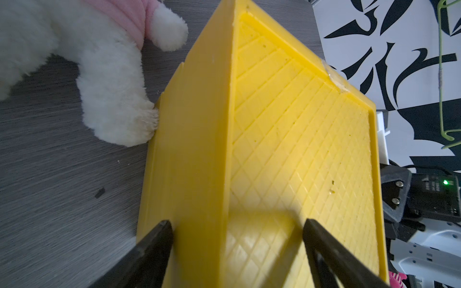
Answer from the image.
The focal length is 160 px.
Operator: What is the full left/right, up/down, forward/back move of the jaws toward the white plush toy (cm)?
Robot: Move the gripper 14.0 cm to the left, 10.4 cm up and 12.6 cm forward.
